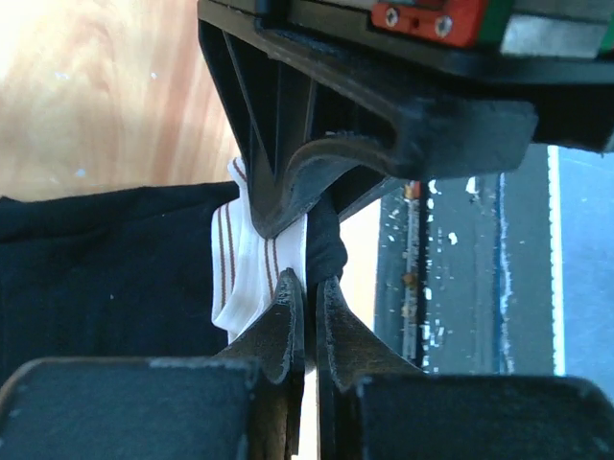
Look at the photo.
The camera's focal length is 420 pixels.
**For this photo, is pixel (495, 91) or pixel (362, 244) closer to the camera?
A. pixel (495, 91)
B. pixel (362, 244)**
A. pixel (495, 91)

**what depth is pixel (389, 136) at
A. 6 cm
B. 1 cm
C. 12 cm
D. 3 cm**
A. 6 cm

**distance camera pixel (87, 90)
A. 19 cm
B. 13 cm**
A. 19 cm

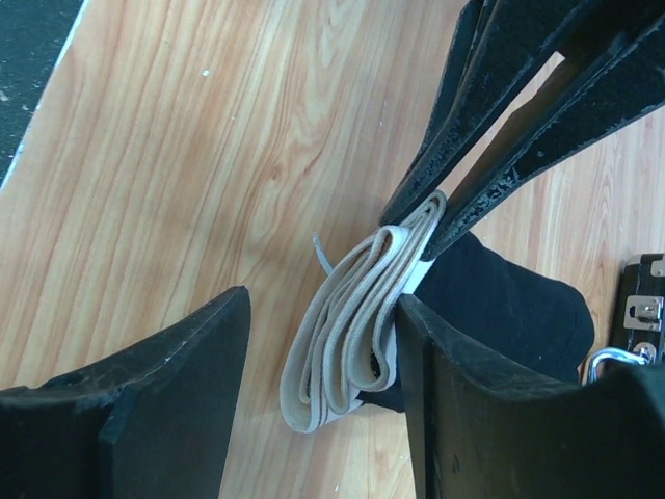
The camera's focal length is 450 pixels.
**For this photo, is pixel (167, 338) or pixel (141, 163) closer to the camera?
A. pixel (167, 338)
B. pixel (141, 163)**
A. pixel (167, 338)

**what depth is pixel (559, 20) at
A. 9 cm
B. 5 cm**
A. 9 cm

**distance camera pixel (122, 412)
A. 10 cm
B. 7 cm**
B. 7 cm

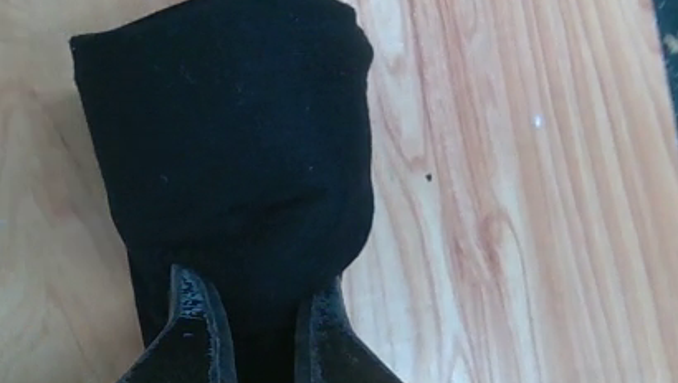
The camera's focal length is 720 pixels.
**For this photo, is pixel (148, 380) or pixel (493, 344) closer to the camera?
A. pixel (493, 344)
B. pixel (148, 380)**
B. pixel (148, 380)

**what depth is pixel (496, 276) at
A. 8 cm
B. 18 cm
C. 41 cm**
B. 18 cm

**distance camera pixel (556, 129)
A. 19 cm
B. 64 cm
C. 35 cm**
A. 19 cm

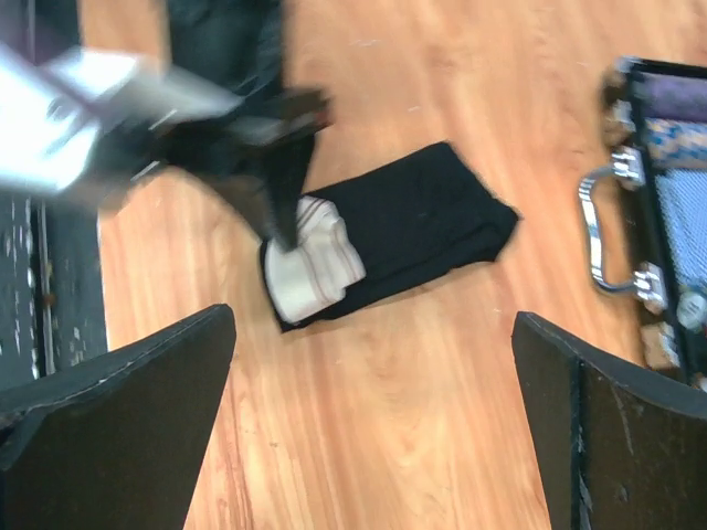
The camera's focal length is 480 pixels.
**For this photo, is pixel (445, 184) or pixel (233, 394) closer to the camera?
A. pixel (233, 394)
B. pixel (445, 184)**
A. pixel (233, 394)

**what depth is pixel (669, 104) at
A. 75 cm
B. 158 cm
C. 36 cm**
C. 36 cm

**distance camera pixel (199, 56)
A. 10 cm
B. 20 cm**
B. 20 cm

